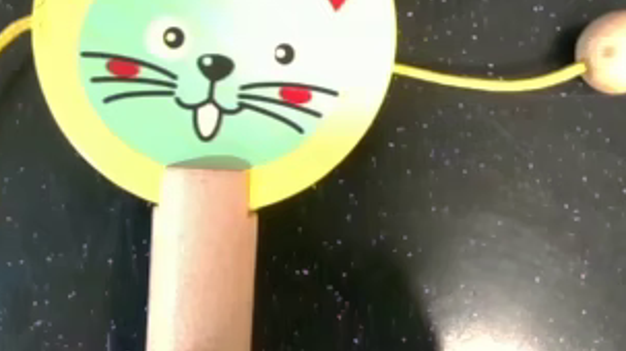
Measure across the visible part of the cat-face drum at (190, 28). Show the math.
True size ≈ 5.4 cm
Edge pixels: (36, 28), (393, 28)
Apparent size = 393 - 36 = 357 px
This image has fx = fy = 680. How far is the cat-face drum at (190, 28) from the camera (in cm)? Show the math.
Depth = focal length · true size / apparent size = 680 · 5.4 / 357 = 10.3 cm
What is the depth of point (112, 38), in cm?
10.2
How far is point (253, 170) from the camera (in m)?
0.104
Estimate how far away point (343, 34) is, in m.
0.101
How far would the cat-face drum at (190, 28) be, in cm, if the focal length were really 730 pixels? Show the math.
Depth = focal length · true size / apparent size = 730 · 5.4 / 357 = 11.0 cm
